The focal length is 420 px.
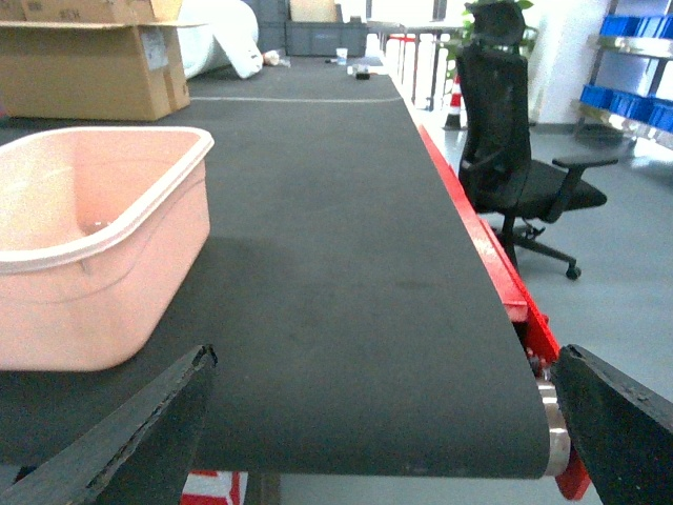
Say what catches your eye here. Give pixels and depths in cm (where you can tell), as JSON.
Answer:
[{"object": "box", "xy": [95, 285], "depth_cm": 32.1}, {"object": "black office chair", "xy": [516, 159]}]

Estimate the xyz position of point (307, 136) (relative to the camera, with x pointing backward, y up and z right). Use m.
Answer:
(-1.082, 0.325, -0.090)

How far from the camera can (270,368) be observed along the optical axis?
1.295 ft

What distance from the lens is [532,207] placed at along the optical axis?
1685 mm

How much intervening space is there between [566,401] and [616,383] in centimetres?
1.5

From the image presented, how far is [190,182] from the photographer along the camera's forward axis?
0.482m

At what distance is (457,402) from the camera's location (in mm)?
368

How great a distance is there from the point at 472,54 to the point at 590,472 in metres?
1.728

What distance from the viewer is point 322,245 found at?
594 mm

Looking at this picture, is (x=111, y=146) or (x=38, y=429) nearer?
(x=38, y=429)

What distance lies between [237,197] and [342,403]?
0.480 m

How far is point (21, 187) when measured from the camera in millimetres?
501

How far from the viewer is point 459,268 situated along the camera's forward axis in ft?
1.777

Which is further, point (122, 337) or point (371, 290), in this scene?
point (371, 290)

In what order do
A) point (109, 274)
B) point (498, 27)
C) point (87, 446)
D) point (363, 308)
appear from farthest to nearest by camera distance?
point (498, 27) → point (363, 308) → point (109, 274) → point (87, 446)

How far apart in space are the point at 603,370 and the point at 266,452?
1.050 ft

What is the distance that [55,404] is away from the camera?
0.362m

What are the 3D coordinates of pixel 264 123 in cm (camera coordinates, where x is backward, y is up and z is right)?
(-119.2, 39.4, -22.1)
